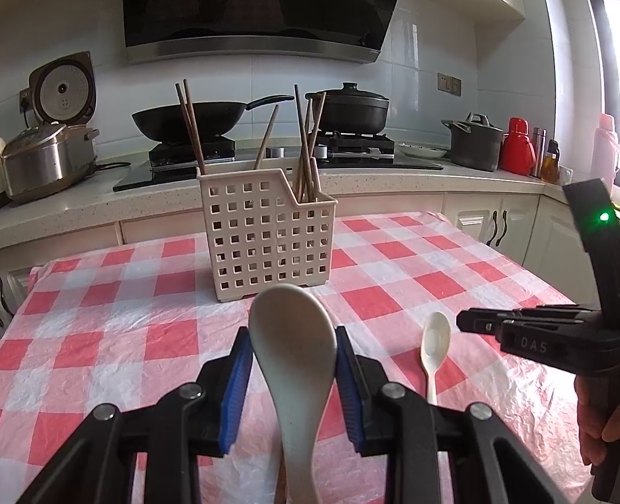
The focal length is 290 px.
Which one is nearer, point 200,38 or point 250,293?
point 250,293

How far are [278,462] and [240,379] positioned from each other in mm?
122

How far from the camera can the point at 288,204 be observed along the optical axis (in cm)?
30.5

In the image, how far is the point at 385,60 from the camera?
3.475ft

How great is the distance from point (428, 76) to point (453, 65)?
0.713ft

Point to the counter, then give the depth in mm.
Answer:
(390, 183), 594 mm

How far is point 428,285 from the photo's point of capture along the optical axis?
0.37m

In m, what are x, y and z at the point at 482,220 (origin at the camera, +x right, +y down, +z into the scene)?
(0.538, -0.101, 0.806)

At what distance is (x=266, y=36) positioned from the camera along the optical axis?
0.78 meters

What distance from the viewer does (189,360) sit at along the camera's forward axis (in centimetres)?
24.2

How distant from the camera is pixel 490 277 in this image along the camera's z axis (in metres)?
0.39

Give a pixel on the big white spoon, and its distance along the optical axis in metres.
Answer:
(294,356), 0.110 metres

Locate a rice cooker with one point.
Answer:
(41, 164)

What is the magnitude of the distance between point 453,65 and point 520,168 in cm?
65.6

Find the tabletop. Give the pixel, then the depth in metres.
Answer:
[103, 332], 0.260 metres

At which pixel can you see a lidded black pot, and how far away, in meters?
(354, 109), 0.725 meters

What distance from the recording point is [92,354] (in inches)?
9.01

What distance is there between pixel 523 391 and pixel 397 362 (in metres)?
0.13

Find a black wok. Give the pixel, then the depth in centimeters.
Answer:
(218,119), 62.8 centimeters

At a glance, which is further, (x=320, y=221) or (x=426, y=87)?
(x=426, y=87)

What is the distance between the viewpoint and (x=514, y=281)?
0.38 m

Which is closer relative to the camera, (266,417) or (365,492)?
(365,492)

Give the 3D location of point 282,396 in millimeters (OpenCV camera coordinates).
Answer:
(-11, 57, 107)
